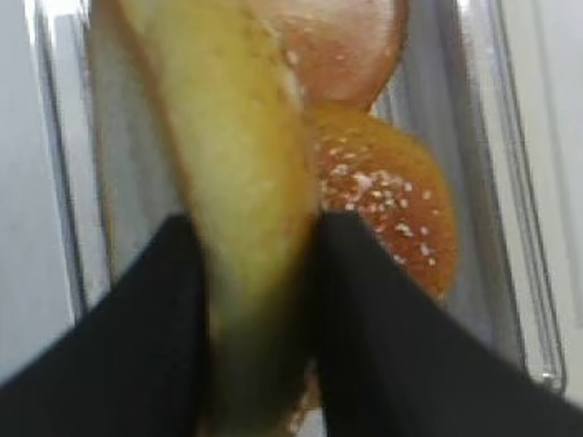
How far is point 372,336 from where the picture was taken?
3.34 inches

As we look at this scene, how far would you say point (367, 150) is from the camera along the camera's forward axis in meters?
0.235

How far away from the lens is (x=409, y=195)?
0.779 feet

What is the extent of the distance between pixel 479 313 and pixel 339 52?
10.4 centimetres

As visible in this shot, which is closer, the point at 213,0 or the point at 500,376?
the point at 500,376

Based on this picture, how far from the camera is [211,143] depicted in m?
0.107

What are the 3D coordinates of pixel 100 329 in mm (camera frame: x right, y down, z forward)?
(-20, 11, 85)

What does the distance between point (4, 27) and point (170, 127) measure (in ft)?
0.507

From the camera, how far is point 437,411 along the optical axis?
0.070 metres

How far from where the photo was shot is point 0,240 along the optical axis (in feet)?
0.793

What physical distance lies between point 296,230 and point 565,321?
21.7cm

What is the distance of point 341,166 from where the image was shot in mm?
230

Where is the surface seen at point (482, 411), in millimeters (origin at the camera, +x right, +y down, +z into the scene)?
(16, 16, 70)

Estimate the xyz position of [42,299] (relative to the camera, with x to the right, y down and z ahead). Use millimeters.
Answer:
(-75, 24, 246)

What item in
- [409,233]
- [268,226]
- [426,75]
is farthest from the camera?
[426,75]

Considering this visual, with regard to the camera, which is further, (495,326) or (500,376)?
(495,326)

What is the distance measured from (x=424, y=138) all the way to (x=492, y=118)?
0.080 feet

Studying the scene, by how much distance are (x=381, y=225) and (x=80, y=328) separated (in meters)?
0.155

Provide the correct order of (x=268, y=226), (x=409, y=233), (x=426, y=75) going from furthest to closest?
(x=426, y=75)
(x=409, y=233)
(x=268, y=226)

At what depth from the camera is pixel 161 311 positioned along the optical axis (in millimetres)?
90

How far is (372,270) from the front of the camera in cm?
10.0

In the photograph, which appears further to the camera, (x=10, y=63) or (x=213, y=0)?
(x=10, y=63)
